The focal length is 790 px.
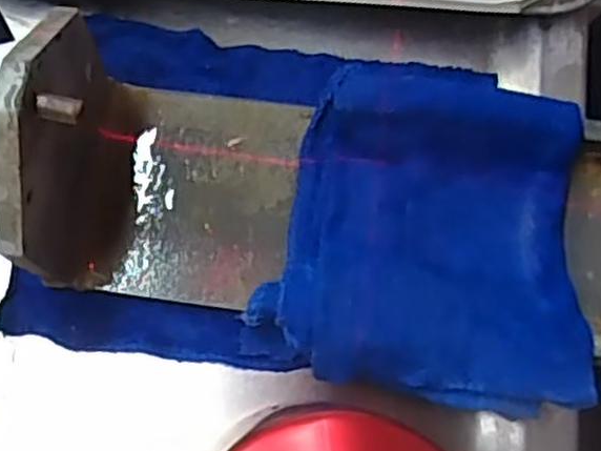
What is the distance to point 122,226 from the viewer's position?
0.35m

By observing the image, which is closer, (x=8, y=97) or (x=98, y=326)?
(x=8, y=97)

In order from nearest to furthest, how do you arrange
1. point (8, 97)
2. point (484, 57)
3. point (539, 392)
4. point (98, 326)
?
point (8, 97), point (539, 392), point (98, 326), point (484, 57)

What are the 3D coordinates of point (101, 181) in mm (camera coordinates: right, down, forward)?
(-92, -20, 354)

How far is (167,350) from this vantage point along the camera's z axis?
13.86 inches

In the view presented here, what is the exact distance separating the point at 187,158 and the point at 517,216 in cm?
14.9

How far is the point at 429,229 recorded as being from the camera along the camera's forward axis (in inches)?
13.65

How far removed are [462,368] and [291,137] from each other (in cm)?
12.7

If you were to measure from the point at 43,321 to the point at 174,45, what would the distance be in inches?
5.75

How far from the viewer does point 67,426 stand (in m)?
0.35

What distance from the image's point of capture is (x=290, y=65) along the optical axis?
38.0 cm

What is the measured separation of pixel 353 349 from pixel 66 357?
0.13 metres

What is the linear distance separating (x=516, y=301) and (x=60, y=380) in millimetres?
199

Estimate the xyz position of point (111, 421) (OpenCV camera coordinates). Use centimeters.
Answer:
(-8.4, 8.7, 35.2)

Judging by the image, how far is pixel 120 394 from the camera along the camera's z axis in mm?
353

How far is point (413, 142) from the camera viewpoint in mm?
339

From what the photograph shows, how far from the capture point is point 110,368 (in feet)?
1.16

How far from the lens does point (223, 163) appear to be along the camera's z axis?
0.36m

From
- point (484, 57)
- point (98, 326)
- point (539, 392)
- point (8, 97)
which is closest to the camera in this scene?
point (8, 97)

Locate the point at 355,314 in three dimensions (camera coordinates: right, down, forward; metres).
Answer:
(0.022, 0.035, 0.324)

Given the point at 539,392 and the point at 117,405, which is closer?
the point at 539,392

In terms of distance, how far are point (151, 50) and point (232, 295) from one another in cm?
12.9

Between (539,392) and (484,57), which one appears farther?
(484,57)
